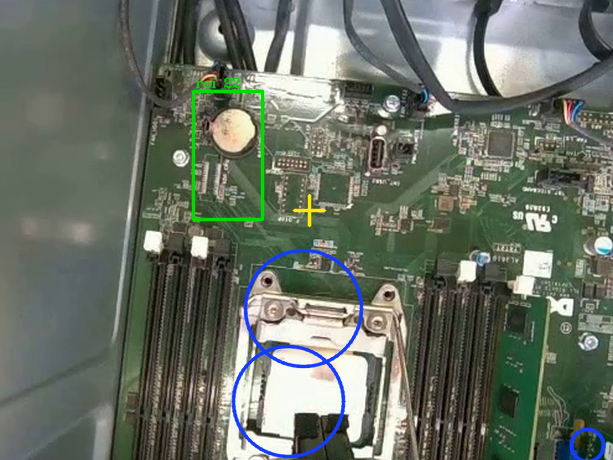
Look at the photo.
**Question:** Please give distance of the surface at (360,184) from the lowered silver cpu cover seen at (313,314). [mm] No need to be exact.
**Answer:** 63mm

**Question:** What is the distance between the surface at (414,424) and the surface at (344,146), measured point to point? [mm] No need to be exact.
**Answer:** 130mm

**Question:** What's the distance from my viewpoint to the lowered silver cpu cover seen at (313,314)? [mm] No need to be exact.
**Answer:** 218mm

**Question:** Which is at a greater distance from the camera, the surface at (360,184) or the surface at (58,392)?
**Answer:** the surface at (360,184)

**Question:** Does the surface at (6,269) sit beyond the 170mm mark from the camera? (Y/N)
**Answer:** N

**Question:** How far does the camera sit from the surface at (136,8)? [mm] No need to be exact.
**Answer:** 203mm

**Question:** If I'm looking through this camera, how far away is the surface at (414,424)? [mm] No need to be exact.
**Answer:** 219mm

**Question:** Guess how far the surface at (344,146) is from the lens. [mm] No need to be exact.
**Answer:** 229mm

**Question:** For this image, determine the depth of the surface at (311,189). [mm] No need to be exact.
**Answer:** 227mm

